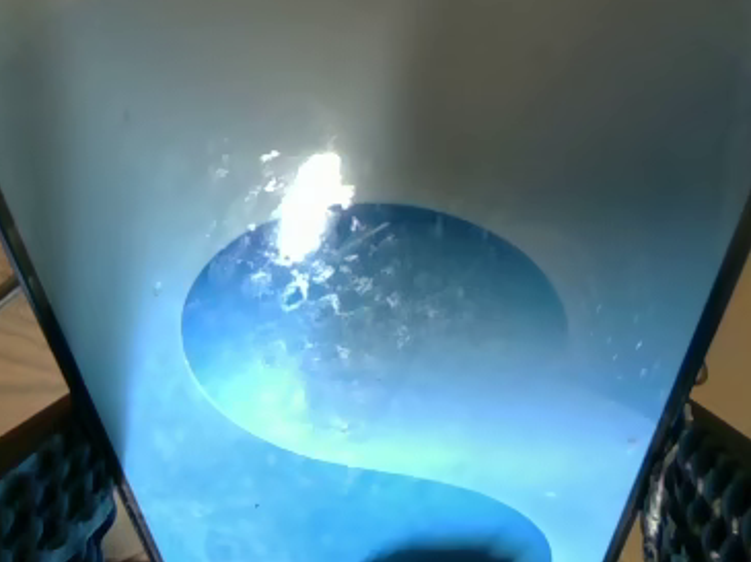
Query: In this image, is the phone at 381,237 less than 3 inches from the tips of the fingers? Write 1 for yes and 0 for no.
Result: 1
